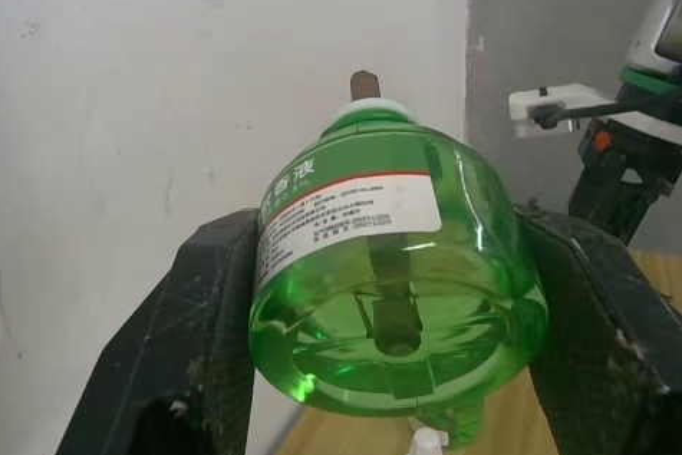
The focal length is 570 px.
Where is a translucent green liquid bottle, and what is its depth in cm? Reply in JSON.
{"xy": [401, 306], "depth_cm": 7.3}
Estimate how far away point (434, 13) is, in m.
0.511
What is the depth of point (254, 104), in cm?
28.6
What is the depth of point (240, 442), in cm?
7.1
